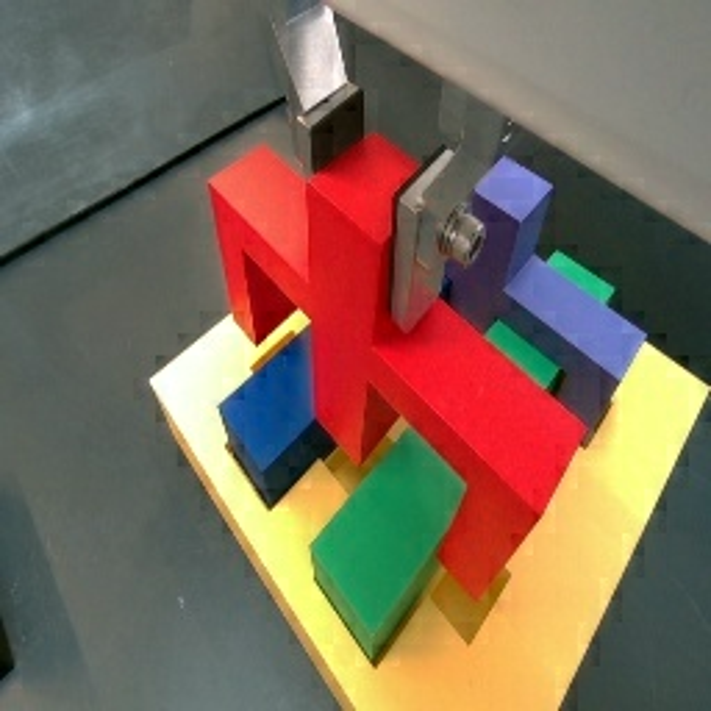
Estimate how far from the lens the surface at 476,401 is.
=> Somewhere near 132 mm.
Estimate how far from the lens the surface at 112,118 is.
=> Somewhere near 420 mm.
Estimate how far from the lens the surface at 54,567 is.
=> Somewhere near 254 mm.
Estimate how far from the lens the surface at 193,512 is.
=> Somewhere near 269 mm.
Estimate how far from the lens the surface at 137,645 is.
=> Somewhere near 233 mm.
Estimate how far from the lens the surface at 620,334 is.
=> Somewhere near 208 mm.
distance from camera to the surface at 401,517?
=> Approximately 182 mm.
